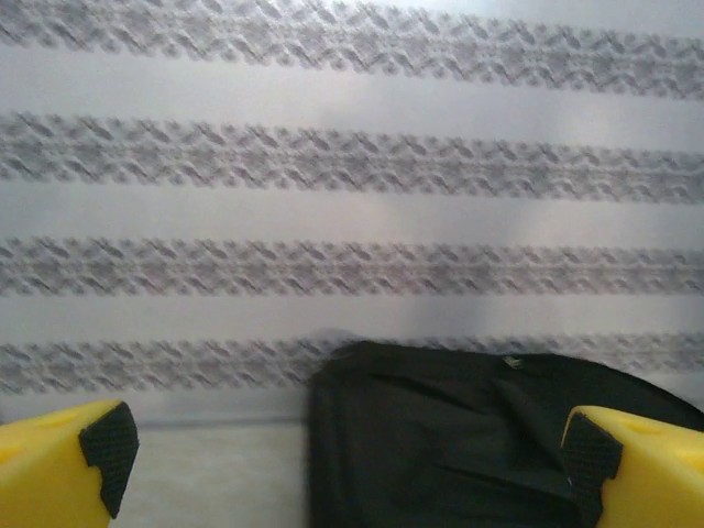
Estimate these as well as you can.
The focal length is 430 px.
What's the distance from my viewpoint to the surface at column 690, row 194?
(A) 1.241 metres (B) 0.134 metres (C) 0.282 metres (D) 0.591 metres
D
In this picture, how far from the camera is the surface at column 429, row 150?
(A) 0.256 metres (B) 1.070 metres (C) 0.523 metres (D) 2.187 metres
C
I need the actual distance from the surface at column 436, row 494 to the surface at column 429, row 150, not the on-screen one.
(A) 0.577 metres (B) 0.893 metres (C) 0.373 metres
C
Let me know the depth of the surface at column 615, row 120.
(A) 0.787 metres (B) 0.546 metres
B
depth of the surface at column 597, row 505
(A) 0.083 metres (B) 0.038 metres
A
